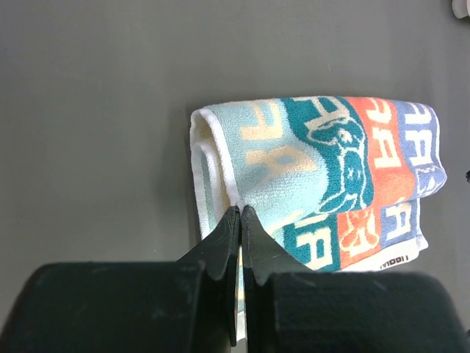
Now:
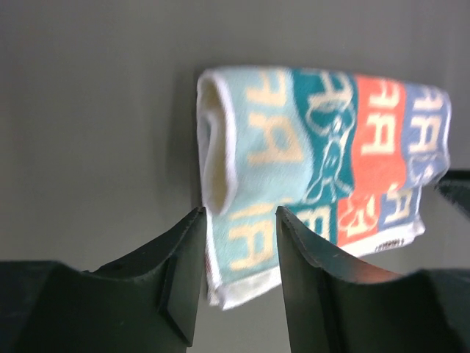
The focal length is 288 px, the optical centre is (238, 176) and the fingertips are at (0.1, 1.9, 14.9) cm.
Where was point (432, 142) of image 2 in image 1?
[427, 155]
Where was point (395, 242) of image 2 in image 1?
[399, 259]
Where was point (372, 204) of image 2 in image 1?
[373, 221]
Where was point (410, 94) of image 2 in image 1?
[399, 109]
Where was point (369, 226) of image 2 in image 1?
[371, 244]
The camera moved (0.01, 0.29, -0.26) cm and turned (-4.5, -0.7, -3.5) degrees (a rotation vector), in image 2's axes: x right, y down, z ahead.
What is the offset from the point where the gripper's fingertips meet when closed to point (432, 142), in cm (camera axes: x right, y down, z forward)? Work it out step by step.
Same point in image 1: (427, 155)
Lens distortion: small
Without the rotation = (427, 155) rotated by (4.5, 0.7, 3.5) degrees = (435, 144)
Shift in x = 435 - 432 = 3 px, too small to triangulate
Estimated depth: about 28.0 cm
Right of the camera: about 19.1 cm
Down from the camera: about -3.4 cm
Offset = (right, down, depth) - fingertips = (19.1, -3.4, 28.0) - (0.1, 1.9, 14.9) = (19.0, -5.3, 13.1) cm
Between the fingers? no
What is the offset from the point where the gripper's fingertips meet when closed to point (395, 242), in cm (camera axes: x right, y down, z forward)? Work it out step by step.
Same point in image 1: (399, 259)
Lens distortion: small
Without the rotation = (399, 259) rotated by (4.5, 0.7, 3.5) degrees = (396, 245)
Shift in y = 245 - 242 = 3 px, too small to triangulate
Estimated depth: about 31.0 cm
Right of the camera: about 17.1 cm
Down from the camera: about 7.1 cm
Offset = (right, down, depth) - fingertips = (17.1, 7.1, 31.0) - (0.1, 1.9, 14.9) = (17.0, 5.2, 16.1) cm
Between the fingers? no
